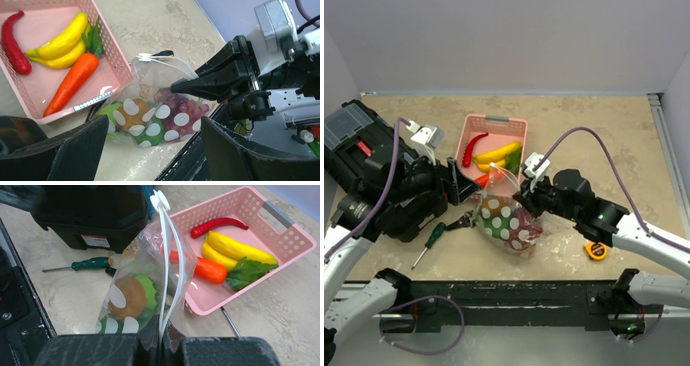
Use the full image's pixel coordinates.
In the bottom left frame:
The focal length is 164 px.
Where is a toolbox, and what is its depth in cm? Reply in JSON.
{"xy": [94, 207], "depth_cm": 26.8}
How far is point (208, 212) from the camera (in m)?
0.40
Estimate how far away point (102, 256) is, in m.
0.40
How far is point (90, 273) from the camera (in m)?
0.38
